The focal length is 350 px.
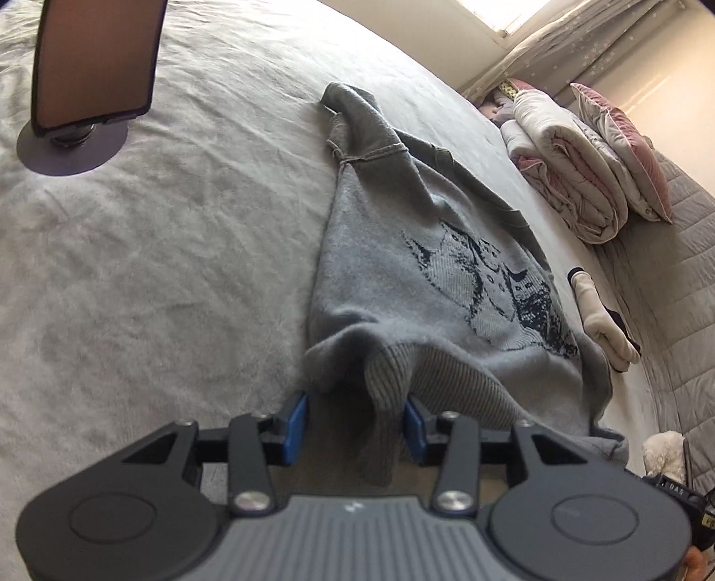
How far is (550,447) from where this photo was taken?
7.6 cm

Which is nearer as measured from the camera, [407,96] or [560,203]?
[407,96]

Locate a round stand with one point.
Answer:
(64,159)

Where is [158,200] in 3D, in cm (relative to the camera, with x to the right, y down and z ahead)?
(-11.2, -5.3, 16.8)

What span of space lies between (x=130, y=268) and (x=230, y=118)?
172 mm

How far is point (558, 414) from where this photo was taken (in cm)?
29.4

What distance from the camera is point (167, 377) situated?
0.125m

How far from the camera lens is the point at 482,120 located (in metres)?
1.174

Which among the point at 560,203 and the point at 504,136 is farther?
the point at 504,136

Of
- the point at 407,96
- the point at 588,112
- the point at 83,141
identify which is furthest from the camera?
the point at 588,112

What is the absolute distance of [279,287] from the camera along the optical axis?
0.184 m

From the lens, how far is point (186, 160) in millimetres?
194

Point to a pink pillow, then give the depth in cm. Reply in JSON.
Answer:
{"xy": [621, 140], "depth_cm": 84.3}

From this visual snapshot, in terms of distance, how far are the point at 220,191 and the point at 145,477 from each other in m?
0.179

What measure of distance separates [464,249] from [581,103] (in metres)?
1.404

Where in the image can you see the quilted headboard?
(681, 289)

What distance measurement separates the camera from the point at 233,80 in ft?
0.940

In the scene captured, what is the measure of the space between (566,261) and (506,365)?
23.32 inches

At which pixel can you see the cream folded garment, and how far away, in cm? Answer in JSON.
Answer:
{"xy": [603, 326], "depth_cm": 50.9}

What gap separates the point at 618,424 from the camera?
1.467 feet

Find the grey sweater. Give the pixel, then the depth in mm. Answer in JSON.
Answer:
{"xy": [432, 279], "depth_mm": 279}

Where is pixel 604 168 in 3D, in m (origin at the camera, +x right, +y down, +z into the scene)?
(0.824, -0.428, 0.892)
